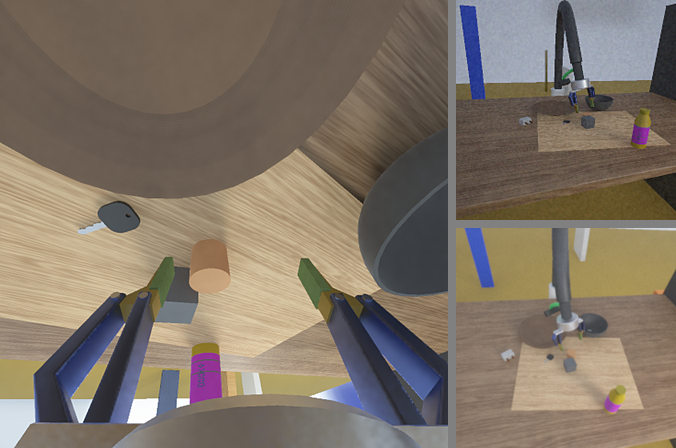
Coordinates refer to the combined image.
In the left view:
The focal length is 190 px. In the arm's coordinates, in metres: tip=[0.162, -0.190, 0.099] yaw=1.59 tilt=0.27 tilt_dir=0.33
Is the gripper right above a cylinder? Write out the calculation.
Cylinder: at (208, 266)
Where the gripper would land: (230, 230)
Gap right in the image ≈ -0.020 m
Gap up in the image ≈ -0.010 m
Image right, in the arm's axes = (cos(yaw), sin(yaw)) = (cos(1.59), sin(1.59)) = (-0.019, 1.000)
Image up, in the arm's axes = (-sin(yaw), cos(yaw)) = (-1.000, -0.019)
Move = gap right × image right + gap up × image up = -0.020 × (-0.019, 1.000) + (-0.010) × (-1.000, -0.019) = (0.010, -0.020) m
Target = tip + move = (0.162, -0.190) + (0.010, -0.020) = (0.172, -0.210) m
Length of the move = √(0.010² + (-0.020)²) = 0.022 m
Lined up (within 0.02 m)? 0.022 ≥ 0.02, so no
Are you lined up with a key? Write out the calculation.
Key: at (114, 218)
Where the gripper would land: (230, 230)
Gap right in the image ≈ -0.095 m
Gap up in the image ≈ 0.020 m
Image right, in the arm's axes = (cos(yaw), sin(yaw)) = (cos(1.59), sin(1.59)) = (-0.019, 1.000)
Image up, in the arm's axes = (-sin(yaw), cos(yaw)) = (-1.000, -0.019)
Move = gap right × image right + gap up × image up = -0.095 × (-0.019, 1.000) + 0.020 × (-1.000, -0.019) = (-0.018, -0.095) m
Target = tip + move = (0.162, -0.190) + (-0.018, -0.095) = (0.144, -0.285) m
Length of the move = √((-0.018)² + (-0.095)²) = 0.097 m
Lined up (within 0.02 m)? 0.097 ≥ 0.02, so no
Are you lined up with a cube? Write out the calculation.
Cube: at (179, 300)
Where the gripper would land: (230, 230)
Gap right in the image ≈ -0.049 m
Gap up in the image ≈ -0.048 m
Image right, in the arm's axes = (cos(yaw), sin(yaw)) = (cos(1.59), sin(1.59)) = (-0.019, 1.000)
Image up, in the arm's axes = (-sin(yaw), cos(yaw)) = (-1.000, -0.019)
Move = gap right × image right + gap up × image up = -0.049 × (-0.019, 1.000) + (-0.048) × (-1.000, -0.019) = (0.049, -0.048) m
Target = tip + move = (0.162, -0.190) + (0.049, -0.048) = (0.211, -0.238) m
Length of the move = √(0.049² + (-0.048)²) = 0.069 m
Lined up (within 0.02 m)? 0.069 ≥ 0.02, so no
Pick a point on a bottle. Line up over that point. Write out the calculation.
Bottle: at (205, 372)
Where the gripper would land: (230, 230)
Gap right in the image ≈ -0.036 m
Gap up in the image ≈ -0.249 m
Image right, in the arm's axes = (cos(yaw), sin(yaw)) = (cos(1.59), sin(1.59)) = (-0.019, 1.000)
Image up, in the arm's axes = (-sin(yaw), cos(yaw)) = (-1.000, -0.019)
Move = gap right × image right + gap up × image up = -0.036 × (-0.019, 1.000) + (-0.249) × (-1.000, -0.019) = (0.250, -0.031) m
Target = tip + move = (0.162, -0.190) + (0.250, -0.031) = (0.412, -0.221) m
Length of the move = √(0.250² + (-0.031)²) = 0.252 m
Already lined up (within 0.02 m)? 0.252 ≥ 0.02, so no
